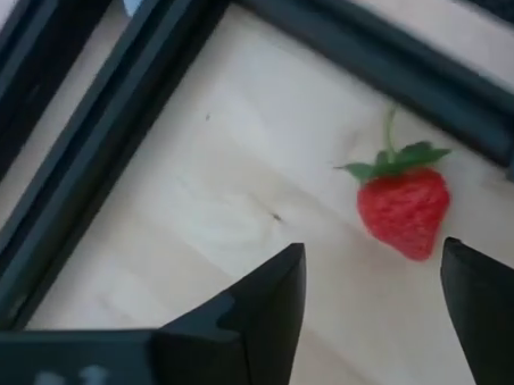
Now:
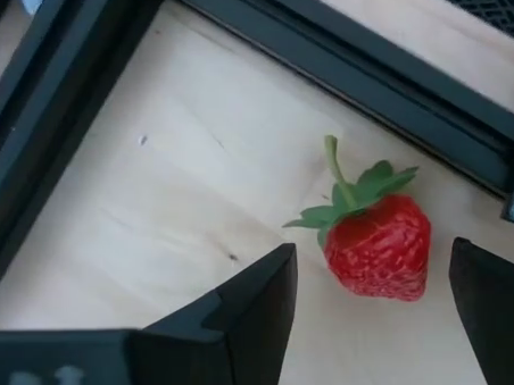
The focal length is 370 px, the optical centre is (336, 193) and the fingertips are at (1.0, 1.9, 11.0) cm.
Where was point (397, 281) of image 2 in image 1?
[414, 231]
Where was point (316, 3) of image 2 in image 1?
[356, 5]
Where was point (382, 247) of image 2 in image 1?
[407, 199]
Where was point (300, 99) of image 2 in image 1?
[340, 86]
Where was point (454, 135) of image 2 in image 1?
[466, 113]
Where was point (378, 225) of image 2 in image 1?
[406, 184]
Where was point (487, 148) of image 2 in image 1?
[494, 124]
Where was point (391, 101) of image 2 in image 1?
[416, 87]
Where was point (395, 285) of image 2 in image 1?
[411, 235]
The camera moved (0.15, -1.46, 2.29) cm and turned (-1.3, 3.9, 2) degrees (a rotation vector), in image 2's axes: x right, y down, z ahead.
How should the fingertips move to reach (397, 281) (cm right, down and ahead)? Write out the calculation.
Match in image 1: (414, 231)
Lens distortion: small
With the camera's turn undone = (414, 231) rotated by (1.3, -3.9, -2) degrees = (389, 220)
Shift in y = 220 - 281 = -61 px
Pixels from centre = 220 - 193 = 27 px
Depth = (focal length × move down - pixels from centre × move ahead) / shift = (370 × (-1.46) - 27 × 2.29) / (-61) = (-540.2 - 61.83) / (-61) = -602.03 / (-61) = 9.9 cm
Right of the camera = (x - centre x) × depth / focal length = (397 - 336) × 9.9 / 370 = 1.6 cm
Down from the camera = (y - centre y) × depth / focal length = (281 - 193) × 9.9 / 370 = 2.4 cm
From the fingertips = (right, down, depth) - fingertips = (1.6, 2.4, 9.9) - (1.0, 1.9, 11.0) = (0.6, 0.5, -1.1) cm
Would closing now pinch that exact spot? yes
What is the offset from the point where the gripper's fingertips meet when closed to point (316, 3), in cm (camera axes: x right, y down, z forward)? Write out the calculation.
Match in image 1: (356, 5)
Lens distortion: small
With the camera's turn undone = (356, 5) rotated by (1.3, -3.9, -2) degrees = (324, -6)
Shift in y = -6 - 3 = -9 px, too small to triangulate
Depth ≈ 10.3 cm
Right of the camera = (x - centre x) × depth / focal length = (316 - 336) × 10.3 / 370 = -0.6 cm
Down from the camera = (y - centre y) × depth / focal length = (3 - 193) × 10.3 / 370 = -5.3 cm
From the fingertips = (right, down, depth) - fingertips = (-0.6, -5.3, 10.3) - (1.0, 1.9, 11.0) = (-1.6, -7.2, -0.7) cm
Would closing now pinch that exact spot? no
